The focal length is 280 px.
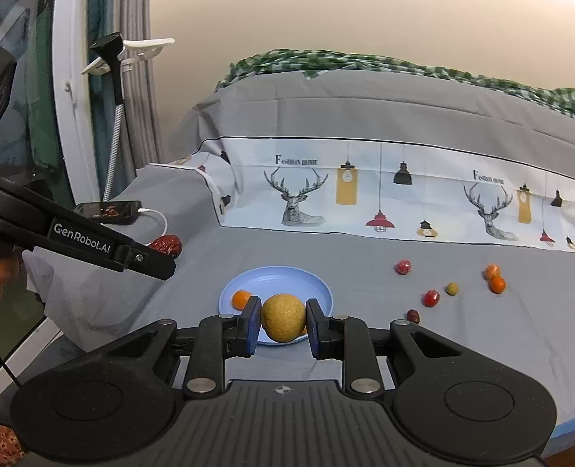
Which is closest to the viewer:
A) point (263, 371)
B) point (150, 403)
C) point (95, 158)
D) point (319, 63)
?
point (150, 403)

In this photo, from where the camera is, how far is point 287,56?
32.25 inches

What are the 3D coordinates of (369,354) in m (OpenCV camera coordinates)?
(0.023, 0.034, 0.071)

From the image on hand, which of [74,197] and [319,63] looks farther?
[74,197]

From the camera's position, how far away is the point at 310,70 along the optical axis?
30.71 inches

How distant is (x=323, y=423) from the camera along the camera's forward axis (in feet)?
0.148

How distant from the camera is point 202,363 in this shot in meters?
0.065

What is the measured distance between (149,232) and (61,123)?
91.7cm

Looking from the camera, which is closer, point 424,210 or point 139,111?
point 424,210

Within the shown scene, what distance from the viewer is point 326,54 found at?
79.7 cm

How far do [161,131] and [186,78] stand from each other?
0.278 metres

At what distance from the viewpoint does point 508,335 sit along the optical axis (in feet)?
1.205

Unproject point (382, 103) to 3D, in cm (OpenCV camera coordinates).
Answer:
(28.2, -38.3, 72.7)

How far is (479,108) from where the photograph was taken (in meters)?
0.646

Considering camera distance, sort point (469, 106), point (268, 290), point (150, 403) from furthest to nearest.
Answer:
point (469, 106) → point (268, 290) → point (150, 403)

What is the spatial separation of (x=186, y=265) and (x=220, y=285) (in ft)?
0.390

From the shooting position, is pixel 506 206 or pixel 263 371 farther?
pixel 506 206

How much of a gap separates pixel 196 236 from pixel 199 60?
779 millimetres

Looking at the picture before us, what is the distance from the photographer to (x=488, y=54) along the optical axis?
658 millimetres

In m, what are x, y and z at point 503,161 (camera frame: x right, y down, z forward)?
(0.679, -0.231, 0.660)

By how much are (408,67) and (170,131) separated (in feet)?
3.309

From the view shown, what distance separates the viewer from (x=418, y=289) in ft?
1.695

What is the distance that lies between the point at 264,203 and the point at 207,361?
779 mm
